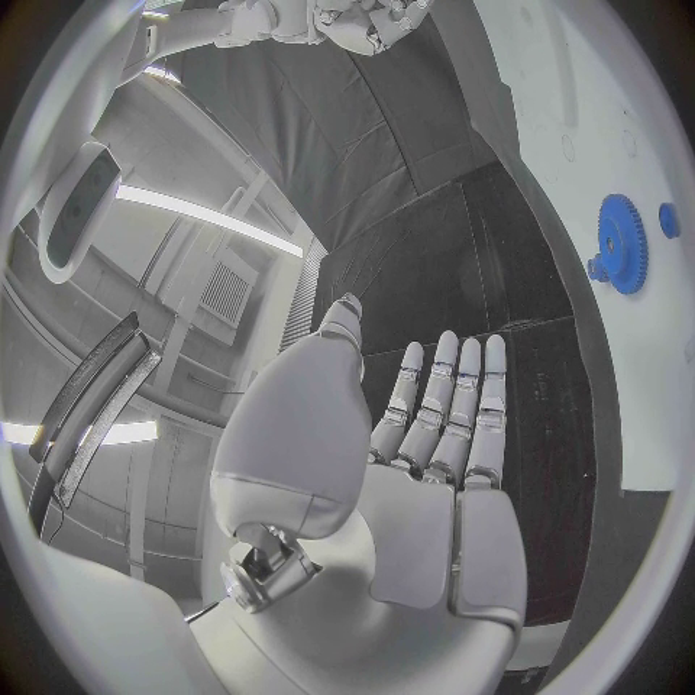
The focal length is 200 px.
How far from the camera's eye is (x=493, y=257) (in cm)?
61.0

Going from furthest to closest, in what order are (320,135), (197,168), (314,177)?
(197,168) > (314,177) > (320,135)

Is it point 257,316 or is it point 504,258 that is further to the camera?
point 257,316

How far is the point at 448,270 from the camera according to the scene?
730mm

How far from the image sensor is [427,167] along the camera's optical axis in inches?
32.12

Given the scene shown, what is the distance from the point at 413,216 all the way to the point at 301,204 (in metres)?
0.730

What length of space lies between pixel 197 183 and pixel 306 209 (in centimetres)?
142.5

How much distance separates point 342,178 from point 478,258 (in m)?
0.829

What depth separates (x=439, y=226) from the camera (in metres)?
0.803

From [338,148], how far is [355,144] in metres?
0.099

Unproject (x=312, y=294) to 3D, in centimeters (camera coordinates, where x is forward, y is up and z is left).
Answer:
(139.0, 31.4, 27.6)

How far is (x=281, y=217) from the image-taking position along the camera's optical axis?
2.285 m

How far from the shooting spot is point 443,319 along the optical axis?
27.50 inches

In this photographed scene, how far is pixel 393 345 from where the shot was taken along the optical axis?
80.5cm

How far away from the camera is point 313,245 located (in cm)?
169.6

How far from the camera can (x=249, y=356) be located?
6.083 ft

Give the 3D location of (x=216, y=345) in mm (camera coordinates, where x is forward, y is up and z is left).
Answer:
(1740, 24, 1374)

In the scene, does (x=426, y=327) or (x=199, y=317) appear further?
(x=199, y=317)

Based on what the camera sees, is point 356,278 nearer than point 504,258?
No

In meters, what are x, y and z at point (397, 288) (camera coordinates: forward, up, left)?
(0.875, 0.221, -0.222)

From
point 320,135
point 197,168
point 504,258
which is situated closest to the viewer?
point 504,258

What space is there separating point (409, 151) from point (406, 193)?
20.0cm

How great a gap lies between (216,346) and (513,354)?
7.470 feet
